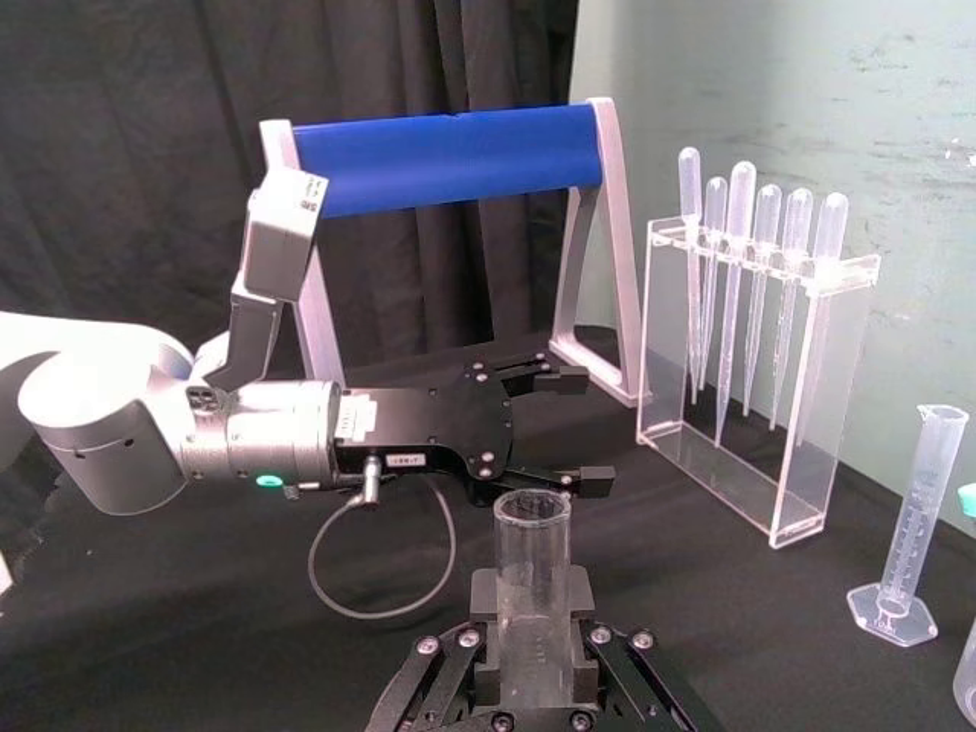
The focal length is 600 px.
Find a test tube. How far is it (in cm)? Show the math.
Location: (534, 648)
Edges: (497, 599), (568, 598)
Apparent size = √((568 − 497)² + (599 − 598)²) = 71 px
True size ≈ 1.7 cm
Distance from the camera = focal length × true size / apparent size = 600 × 1.7 / 71 = 14.4 cm
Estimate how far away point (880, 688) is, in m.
0.302
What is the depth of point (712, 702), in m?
0.302
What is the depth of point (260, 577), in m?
0.403
